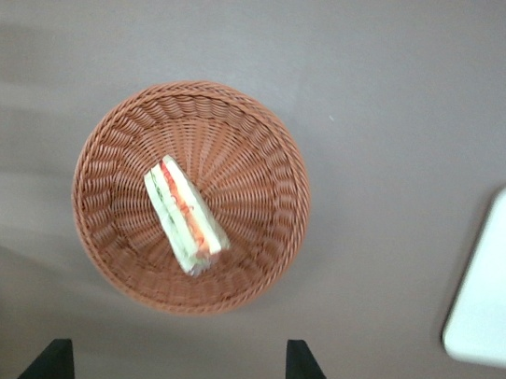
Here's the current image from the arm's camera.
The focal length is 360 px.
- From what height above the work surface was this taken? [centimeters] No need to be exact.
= 49
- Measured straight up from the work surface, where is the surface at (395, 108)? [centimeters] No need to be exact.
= 0
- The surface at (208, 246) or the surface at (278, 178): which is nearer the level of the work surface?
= surface at (278, 178)
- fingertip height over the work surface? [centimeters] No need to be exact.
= 35
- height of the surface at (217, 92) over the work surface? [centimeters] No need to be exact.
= 5
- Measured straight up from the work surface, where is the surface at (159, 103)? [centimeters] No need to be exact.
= 4
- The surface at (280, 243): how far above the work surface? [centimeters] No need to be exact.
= 4
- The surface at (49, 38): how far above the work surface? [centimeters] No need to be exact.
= 0
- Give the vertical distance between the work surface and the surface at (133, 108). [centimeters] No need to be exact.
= 5
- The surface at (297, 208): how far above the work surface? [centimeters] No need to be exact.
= 5
